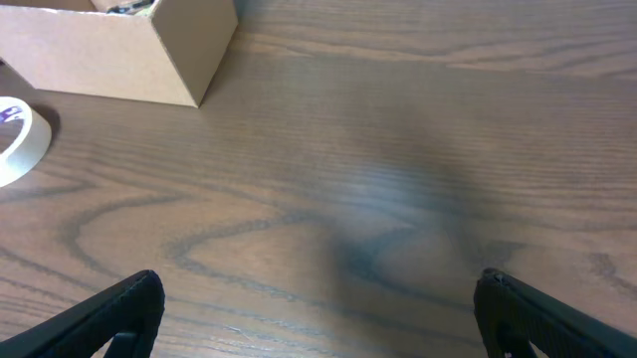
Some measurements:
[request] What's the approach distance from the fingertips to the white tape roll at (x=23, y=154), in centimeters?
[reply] 19.5 cm
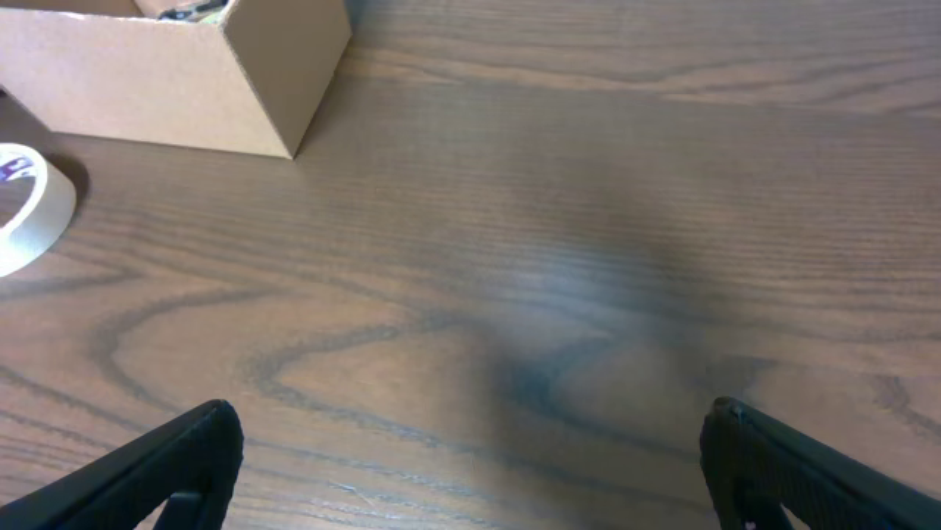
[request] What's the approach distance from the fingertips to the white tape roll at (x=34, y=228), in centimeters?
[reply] 19.4 cm
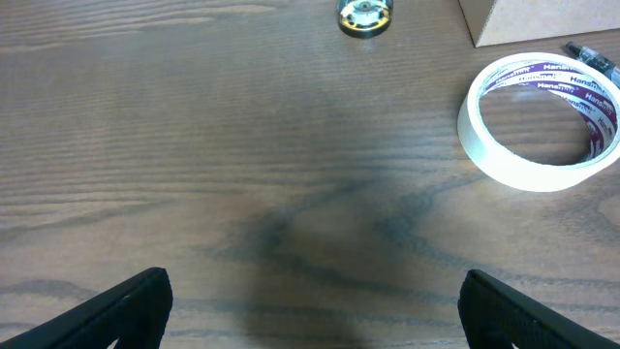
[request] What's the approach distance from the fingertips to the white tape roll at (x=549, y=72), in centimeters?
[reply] 14.7 cm
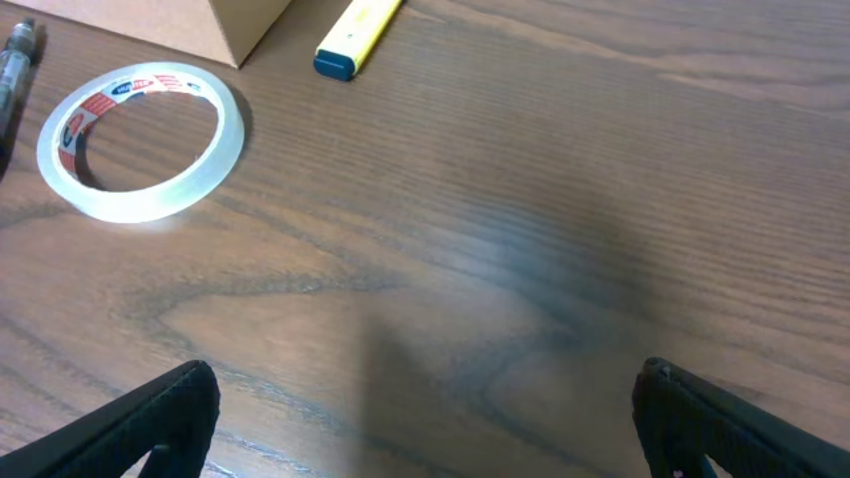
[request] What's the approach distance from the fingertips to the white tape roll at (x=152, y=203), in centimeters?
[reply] 11.5 cm
